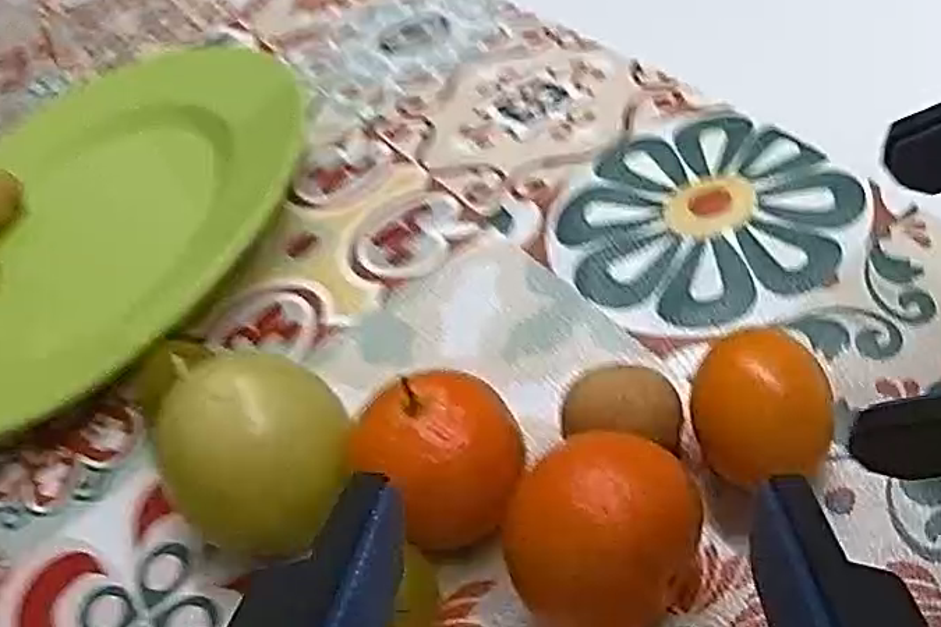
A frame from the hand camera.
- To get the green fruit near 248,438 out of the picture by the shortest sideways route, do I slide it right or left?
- left
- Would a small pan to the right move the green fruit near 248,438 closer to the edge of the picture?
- yes
